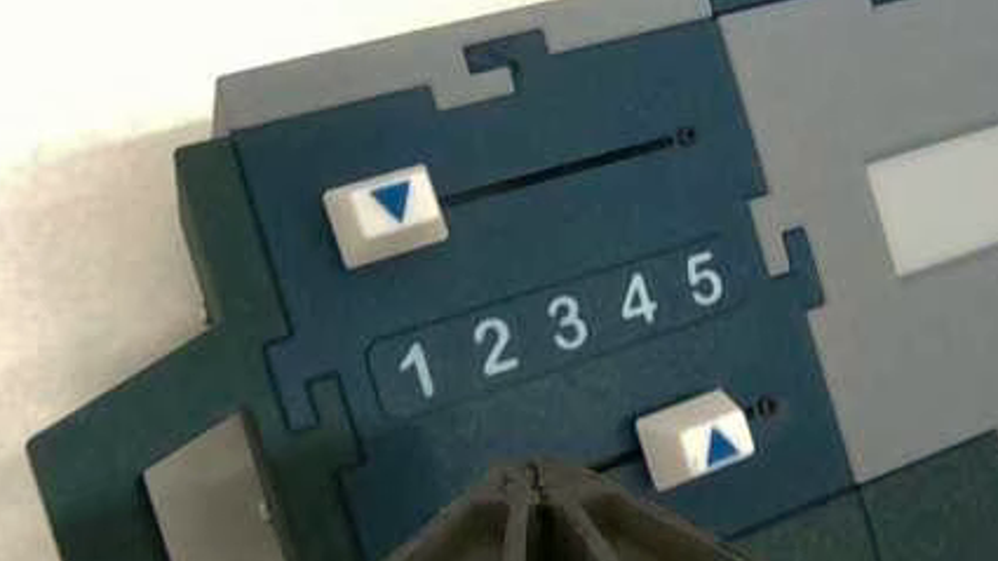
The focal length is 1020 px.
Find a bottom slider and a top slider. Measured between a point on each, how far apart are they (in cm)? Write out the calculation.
Bottom slider: pixel (698, 440), depth: about 18.3 cm
Top slider: pixel (386, 214), depth: about 17.0 cm
Offset in the image plane: about 6.7 cm
Depth offset = 18.3 - 17.0 = 1.3 cm
Total distance = sqrt(offset in the image plane^2 + depth offset^2) = sqrt(6.7^2 + 1.3^2) = 6.8 cm
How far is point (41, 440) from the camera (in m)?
0.17
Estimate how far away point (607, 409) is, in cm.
19.3
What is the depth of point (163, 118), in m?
0.26
